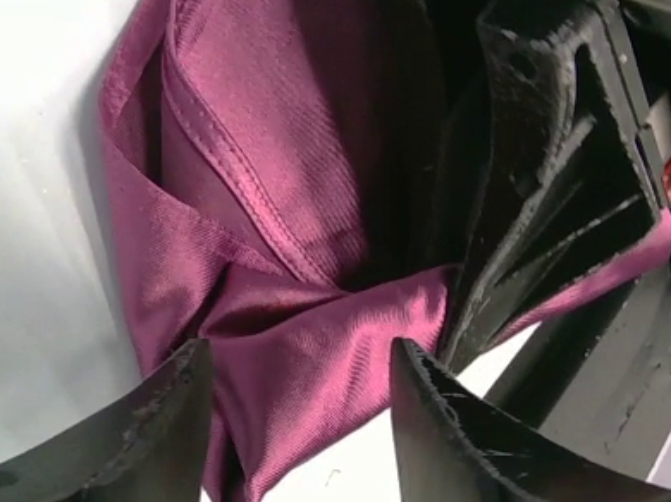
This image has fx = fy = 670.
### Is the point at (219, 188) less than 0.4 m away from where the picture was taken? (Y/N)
Y

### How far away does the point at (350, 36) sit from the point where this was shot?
Depth: 0.200 m.

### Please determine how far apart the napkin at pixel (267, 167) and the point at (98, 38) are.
approx 0.054 m

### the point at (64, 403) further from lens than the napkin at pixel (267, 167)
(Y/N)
N

